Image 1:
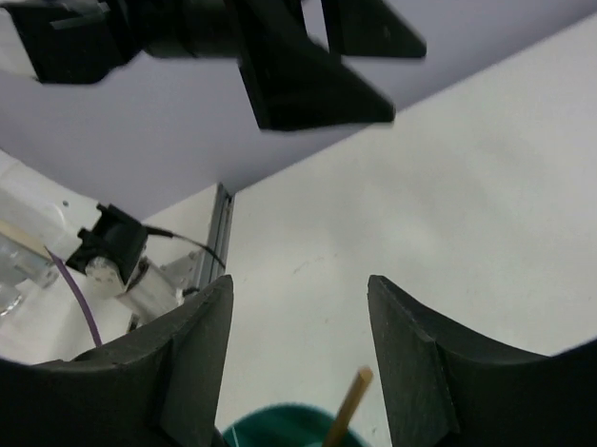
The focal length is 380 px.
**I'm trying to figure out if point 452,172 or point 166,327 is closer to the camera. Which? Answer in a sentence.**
Point 166,327 is closer.

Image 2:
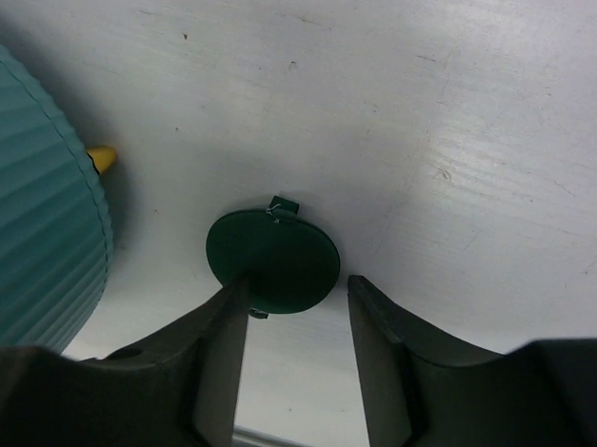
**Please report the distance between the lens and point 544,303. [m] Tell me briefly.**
0.139 m or so.

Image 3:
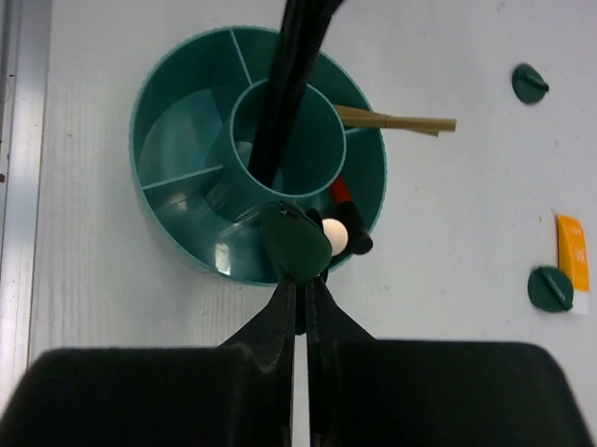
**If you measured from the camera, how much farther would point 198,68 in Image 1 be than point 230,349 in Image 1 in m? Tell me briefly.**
0.184 m farther.

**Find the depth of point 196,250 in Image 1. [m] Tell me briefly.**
0.607 m.

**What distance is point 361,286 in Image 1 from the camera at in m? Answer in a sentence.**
That's 0.406 m.

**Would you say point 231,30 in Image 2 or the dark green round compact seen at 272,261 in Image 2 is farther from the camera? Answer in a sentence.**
The dark green round compact seen at 272,261 in Image 2 is the farther one.

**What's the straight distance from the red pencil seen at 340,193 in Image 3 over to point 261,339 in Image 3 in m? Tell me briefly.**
About 0.169 m.

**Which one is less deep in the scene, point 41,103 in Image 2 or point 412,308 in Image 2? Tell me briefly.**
Point 41,103 in Image 2, I think.

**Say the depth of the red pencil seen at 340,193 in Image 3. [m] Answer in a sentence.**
The camera is 0.242 m from the red pencil seen at 340,193 in Image 3.

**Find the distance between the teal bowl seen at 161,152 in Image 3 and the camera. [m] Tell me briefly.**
About 0.250 m.

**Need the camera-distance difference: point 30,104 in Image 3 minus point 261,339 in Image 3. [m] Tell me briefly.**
About 0.165 m further away.

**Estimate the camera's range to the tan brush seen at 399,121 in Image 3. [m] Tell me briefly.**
Close to 0.222 m.

